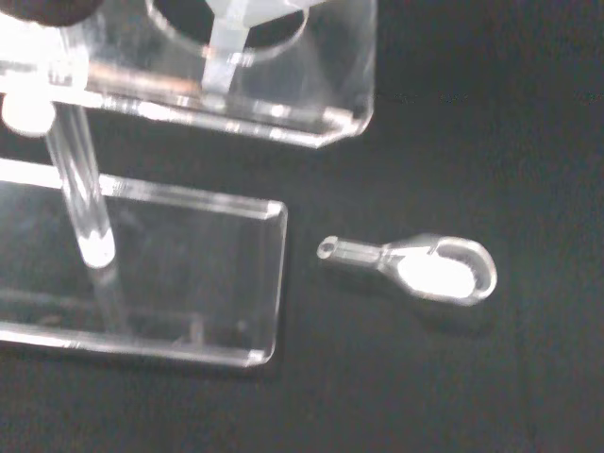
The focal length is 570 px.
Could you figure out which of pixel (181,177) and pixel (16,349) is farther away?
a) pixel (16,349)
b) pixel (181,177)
b) pixel (181,177)
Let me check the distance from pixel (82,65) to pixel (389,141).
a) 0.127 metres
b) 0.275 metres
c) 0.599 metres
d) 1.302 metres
b) 0.275 metres
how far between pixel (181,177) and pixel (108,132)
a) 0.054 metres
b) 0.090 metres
a) 0.054 metres
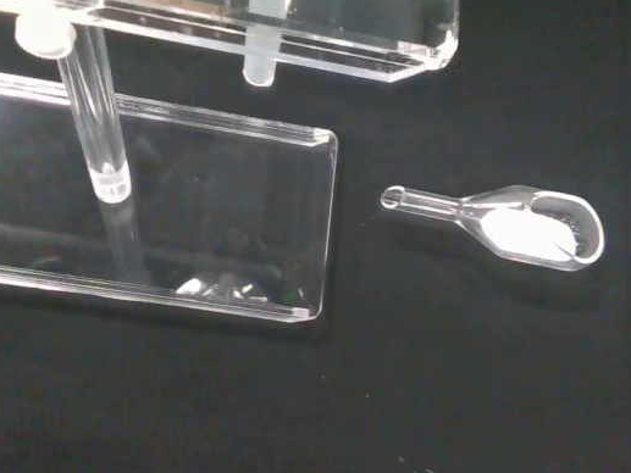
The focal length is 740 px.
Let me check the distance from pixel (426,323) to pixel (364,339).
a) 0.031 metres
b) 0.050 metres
a) 0.031 metres
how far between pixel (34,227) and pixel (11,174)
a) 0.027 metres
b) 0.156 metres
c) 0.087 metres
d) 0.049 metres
a) 0.027 metres
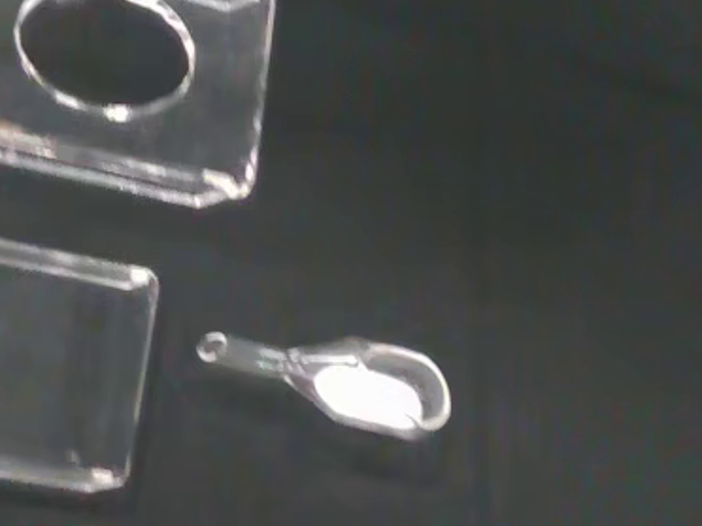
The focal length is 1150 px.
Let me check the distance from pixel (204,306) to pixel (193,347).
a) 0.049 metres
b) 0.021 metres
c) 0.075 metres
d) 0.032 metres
b) 0.021 metres
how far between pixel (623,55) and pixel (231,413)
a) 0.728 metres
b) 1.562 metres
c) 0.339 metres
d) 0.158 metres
c) 0.339 metres
